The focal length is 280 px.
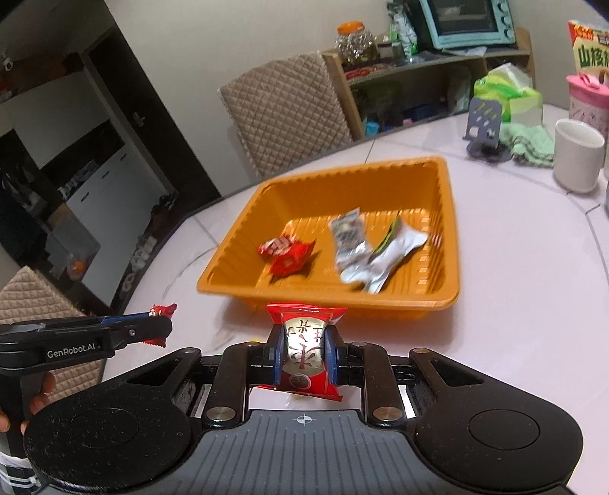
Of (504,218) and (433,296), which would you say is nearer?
(433,296)

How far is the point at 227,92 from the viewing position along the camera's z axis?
94.8cm

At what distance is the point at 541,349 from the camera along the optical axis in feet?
0.602

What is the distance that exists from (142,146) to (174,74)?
2.058 metres

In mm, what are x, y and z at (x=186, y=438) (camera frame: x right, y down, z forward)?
(-24, 35, 46)

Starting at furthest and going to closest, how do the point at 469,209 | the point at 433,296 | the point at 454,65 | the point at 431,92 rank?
the point at 431,92
the point at 454,65
the point at 469,209
the point at 433,296

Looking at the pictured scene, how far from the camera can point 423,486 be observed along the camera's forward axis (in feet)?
0.114

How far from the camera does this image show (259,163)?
3.741 ft

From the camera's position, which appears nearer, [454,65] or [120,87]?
[454,65]

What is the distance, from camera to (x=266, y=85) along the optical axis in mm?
946

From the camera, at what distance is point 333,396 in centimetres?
12.4

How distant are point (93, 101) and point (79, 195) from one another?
1.190 metres

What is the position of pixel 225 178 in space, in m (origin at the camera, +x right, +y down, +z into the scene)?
(-0.432, -0.461, 1.454)

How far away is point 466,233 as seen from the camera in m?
0.306

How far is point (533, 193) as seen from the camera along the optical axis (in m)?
0.296

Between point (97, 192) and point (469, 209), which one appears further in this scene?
point (97, 192)

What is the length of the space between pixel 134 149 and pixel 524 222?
333.4cm

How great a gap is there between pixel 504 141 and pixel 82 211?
2579 mm

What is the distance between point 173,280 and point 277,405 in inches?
12.77

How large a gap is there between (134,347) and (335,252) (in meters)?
0.359

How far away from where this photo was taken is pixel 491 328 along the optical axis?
223 millimetres

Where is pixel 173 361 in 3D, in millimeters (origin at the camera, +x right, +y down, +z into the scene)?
(-43, 32, 82)

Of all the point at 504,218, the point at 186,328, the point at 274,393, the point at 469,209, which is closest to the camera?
the point at 274,393
